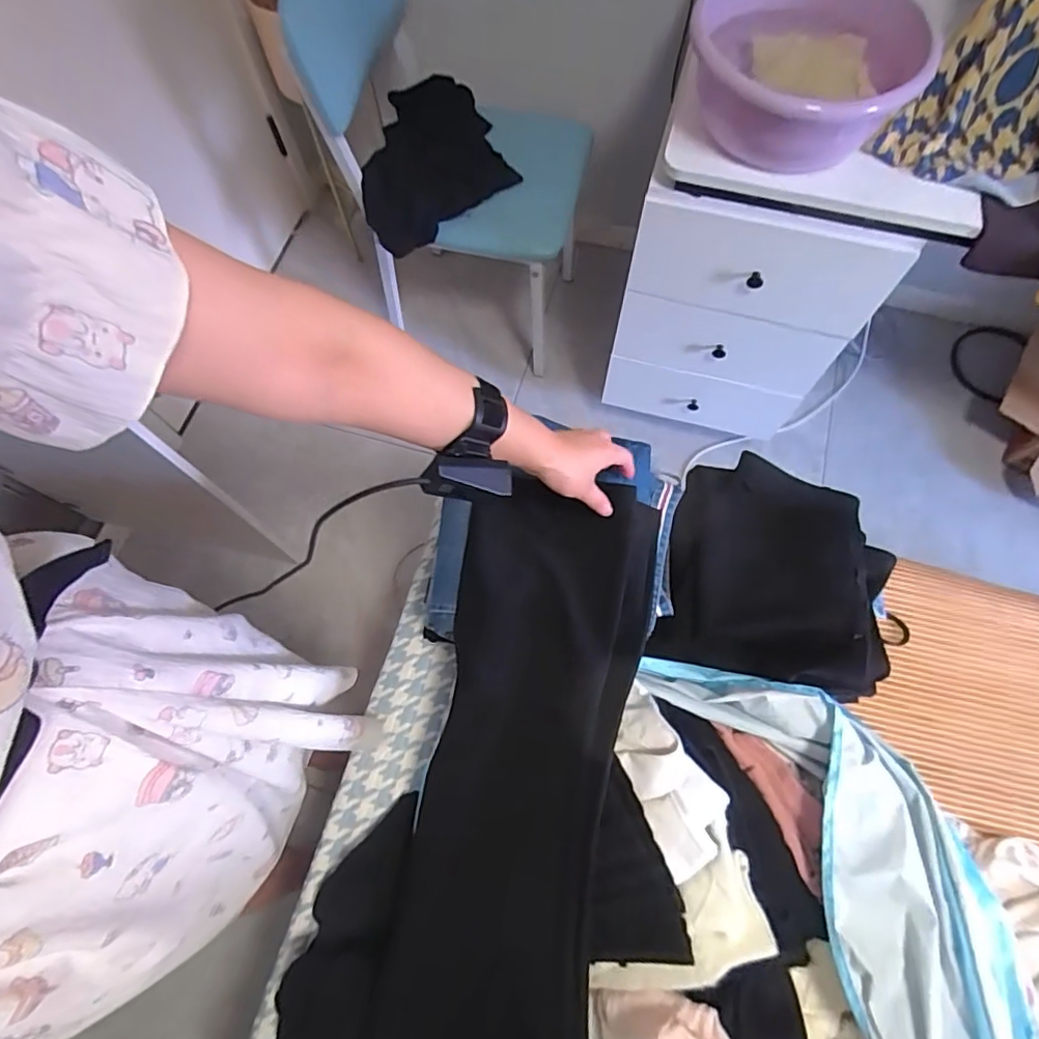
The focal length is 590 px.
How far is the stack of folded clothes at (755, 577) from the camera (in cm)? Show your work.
Edge pixels: (672, 517), (893, 569)
Actual span ≈ 26.7 cm
Apparent span = √((893 − 672)² + (569 − 517)²) = 227 px
Distance from the camera = focal length × actual span / apparent span = 590 × 26.7 / 227 = 69.4 cm
